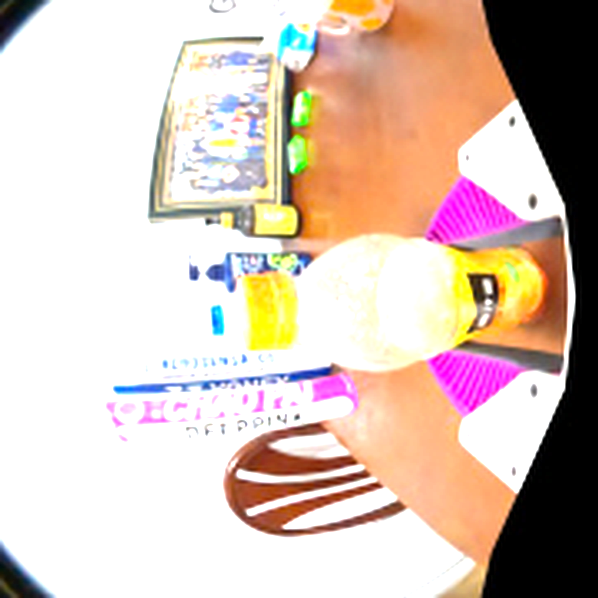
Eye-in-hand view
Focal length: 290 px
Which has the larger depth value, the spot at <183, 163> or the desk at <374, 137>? the spot at <183, 163>
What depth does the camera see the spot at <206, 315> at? 707 millimetres
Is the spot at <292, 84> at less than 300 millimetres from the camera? no
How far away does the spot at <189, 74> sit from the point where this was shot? 587 millimetres
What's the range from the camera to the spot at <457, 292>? 103 millimetres
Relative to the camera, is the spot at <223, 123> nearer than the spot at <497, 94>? no
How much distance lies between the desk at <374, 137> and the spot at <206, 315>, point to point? 562 millimetres
